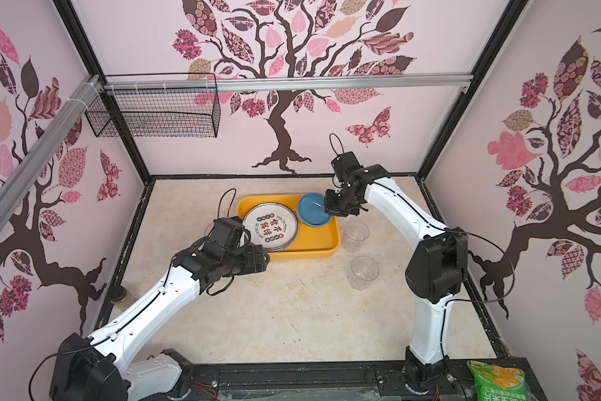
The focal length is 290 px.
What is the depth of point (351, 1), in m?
0.785
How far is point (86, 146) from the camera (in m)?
0.886
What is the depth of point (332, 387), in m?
0.750
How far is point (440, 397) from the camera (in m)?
0.734
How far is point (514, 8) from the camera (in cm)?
77.1
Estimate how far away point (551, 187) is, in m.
0.706
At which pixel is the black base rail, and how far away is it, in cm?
(312, 383), 77.0 cm
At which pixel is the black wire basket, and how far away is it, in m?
(181, 112), 0.811 m
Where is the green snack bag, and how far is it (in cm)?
(501, 392), 70.4 cm
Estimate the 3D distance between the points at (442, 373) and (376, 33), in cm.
92.2
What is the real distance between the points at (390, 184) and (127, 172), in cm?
97.8
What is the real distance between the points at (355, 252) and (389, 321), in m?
0.238
